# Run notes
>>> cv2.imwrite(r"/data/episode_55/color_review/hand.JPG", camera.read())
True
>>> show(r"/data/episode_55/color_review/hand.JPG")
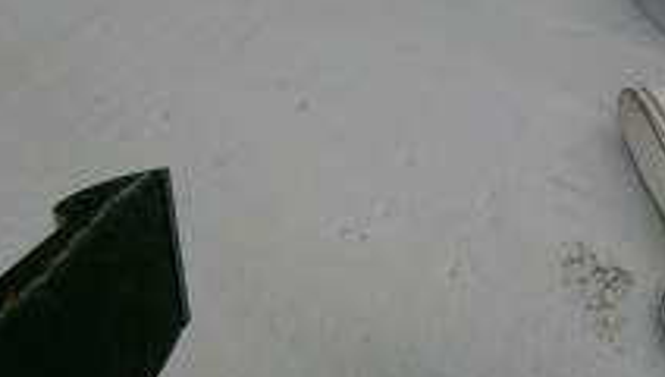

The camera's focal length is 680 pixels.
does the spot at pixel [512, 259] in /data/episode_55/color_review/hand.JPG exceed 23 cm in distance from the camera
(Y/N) N
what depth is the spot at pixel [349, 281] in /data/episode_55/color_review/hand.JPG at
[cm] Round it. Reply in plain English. The spot at pixel [349, 281] in /data/episode_55/color_review/hand.JPG appears at a camera distance of 17 cm.
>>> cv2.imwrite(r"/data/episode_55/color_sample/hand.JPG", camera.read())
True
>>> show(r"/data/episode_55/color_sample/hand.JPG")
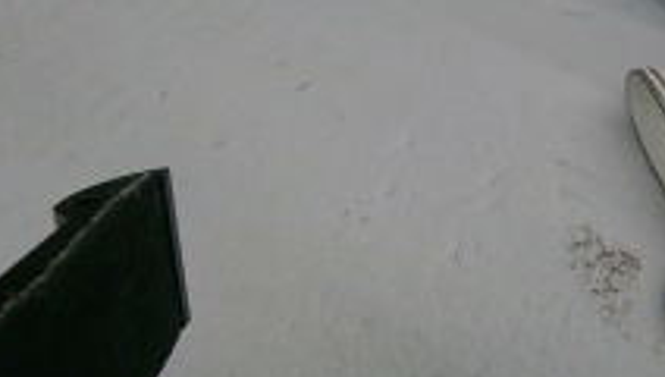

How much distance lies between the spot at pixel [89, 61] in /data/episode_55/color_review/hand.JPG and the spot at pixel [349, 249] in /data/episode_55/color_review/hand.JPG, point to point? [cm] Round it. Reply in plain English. Going straight from the spot at pixel [89, 61] in /data/episode_55/color_review/hand.JPG to the spot at pixel [349, 249] in /data/episode_55/color_review/hand.JPG covers 13 cm.
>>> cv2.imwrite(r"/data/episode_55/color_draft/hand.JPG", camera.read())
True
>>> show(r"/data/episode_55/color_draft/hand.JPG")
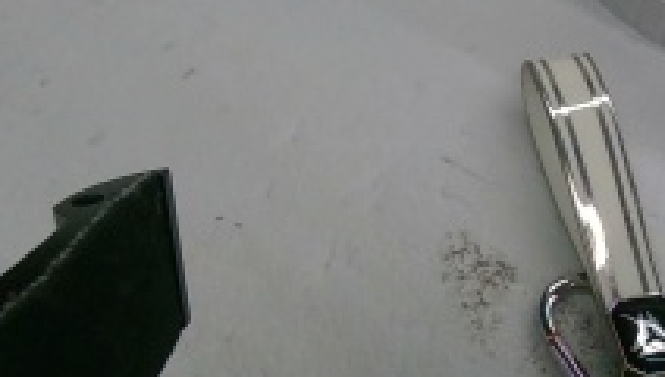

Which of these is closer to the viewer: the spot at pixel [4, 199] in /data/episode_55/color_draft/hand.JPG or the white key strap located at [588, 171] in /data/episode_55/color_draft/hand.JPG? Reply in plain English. Measured from the camera, the closer of the spot at pixel [4, 199] in /data/episode_55/color_draft/hand.JPG and the white key strap located at [588, 171] in /data/episode_55/color_draft/hand.JPG is the white key strap located at [588, 171] in /data/episode_55/color_draft/hand.JPG.
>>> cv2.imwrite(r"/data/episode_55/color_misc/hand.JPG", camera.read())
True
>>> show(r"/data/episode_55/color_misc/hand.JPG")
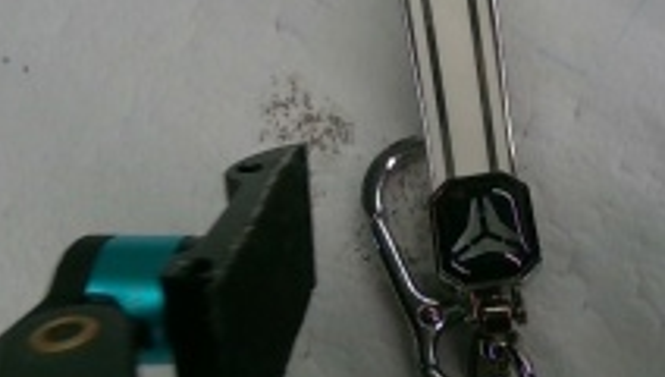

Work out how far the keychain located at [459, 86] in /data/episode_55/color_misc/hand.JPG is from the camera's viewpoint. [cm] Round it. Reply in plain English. The depth of the keychain located at [459, 86] in /data/episode_55/color_misc/hand.JPG is 11 cm.
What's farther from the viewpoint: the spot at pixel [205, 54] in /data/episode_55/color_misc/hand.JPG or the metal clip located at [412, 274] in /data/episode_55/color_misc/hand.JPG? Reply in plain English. Seen from the camera, of the spot at pixel [205, 54] in /data/episode_55/color_misc/hand.JPG and the metal clip located at [412, 274] in /data/episode_55/color_misc/hand.JPG the further one is the spot at pixel [205, 54] in /data/episode_55/color_misc/hand.JPG.
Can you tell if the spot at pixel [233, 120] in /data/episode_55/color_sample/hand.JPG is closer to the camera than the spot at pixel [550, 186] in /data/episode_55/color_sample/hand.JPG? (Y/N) N
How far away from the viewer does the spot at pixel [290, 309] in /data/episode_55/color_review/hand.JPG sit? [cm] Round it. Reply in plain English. Along the camera's viewing axis, the spot at pixel [290, 309] in /data/episode_55/color_review/hand.JPG is 17 cm out.
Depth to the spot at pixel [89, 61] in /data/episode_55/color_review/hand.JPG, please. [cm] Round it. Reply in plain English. Measured from the camera, the spot at pixel [89, 61] in /data/episode_55/color_review/hand.JPG is 25 cm away.
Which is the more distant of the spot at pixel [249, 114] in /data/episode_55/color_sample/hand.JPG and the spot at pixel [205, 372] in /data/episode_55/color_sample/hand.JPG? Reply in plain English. Of the spot at pixel [249, 114] in /data/episode_55/color_sample/hand.JPG and the spot at pixel [205, 372] in /data/episode_55/color_sample/hand.JPG, the one farther from the camera is the spot at pixel [249, 114] in /data/episode_55/color_sample/hand.JPG.
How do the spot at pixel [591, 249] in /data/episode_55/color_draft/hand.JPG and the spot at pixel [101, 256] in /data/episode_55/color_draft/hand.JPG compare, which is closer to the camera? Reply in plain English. Of the spot at pixel [591, 249] in /data/episode_55/color_draft/hand.JPG and the spot at pixel [101, 256] in /data/episode_55/color_draft/hand.JPG, the shallower in depth is the spot at pixel [101, 256] in /data/episode_55/color_draft/hand.JPG.
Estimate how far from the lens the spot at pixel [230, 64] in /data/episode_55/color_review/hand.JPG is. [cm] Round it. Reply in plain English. Looking through the camera, the spot at pixel [230, 64] in /data/episode_55/color_review/hand.JPG is about 24 cm away.
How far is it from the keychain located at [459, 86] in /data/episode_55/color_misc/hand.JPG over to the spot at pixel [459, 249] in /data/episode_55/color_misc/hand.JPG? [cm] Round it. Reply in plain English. The straight-line distance between the keychain located at [459, 86] in /data/episode_55/color_misc/hand.JPG and the spot at pixel [459, 249] in /data/episode_55/color_misc/hand.JPG is 3 cm.
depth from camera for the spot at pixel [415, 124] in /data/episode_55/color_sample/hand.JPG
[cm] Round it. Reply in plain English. Relative to the camera, the spot at pixel [415, 124] in /data/episode_55/color_sample/hand.JPG sits at a depth of 20 cm.
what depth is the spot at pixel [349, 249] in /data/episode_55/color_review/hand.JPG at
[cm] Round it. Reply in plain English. The spot at pixel [349, 249] in /data/episode_55/color_review/hand.JPG sits 18 cm from the camera.
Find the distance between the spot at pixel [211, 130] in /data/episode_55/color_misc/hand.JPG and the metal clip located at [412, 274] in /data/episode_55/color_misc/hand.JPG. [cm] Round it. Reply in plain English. From the spot at pixel [211, 130] in /data/episode_55/color_misc/hand.JPG to the metal clip located at [412, 274] in /data/episode_55/color_misc/hand.JPG it is 5 cm.
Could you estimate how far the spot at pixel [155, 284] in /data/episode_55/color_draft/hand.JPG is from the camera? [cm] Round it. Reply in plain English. The camera is separated from the spot at pixel [155, 284] in /data/episode_55/color_draft/hand.JPG by 9 cm.
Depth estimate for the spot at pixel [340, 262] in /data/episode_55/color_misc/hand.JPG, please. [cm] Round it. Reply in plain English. Judging by eye, the spot at pixel [340, 262] in /data/episode_55/color_misc/hand.JPG is 12 cm from the camera.
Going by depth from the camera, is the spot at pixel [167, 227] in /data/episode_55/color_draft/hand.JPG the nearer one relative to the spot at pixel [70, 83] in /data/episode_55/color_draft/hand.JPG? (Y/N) Y
